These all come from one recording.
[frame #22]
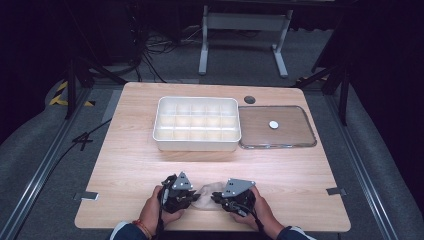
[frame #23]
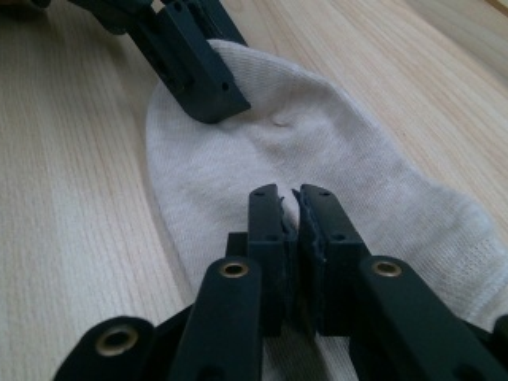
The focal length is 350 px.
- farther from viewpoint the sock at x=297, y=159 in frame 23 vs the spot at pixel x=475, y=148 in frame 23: spot at pixel x=475, y=148 in frame 23
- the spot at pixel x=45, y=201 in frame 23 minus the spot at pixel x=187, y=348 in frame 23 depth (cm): 7.4
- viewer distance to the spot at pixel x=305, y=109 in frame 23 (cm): 11.7
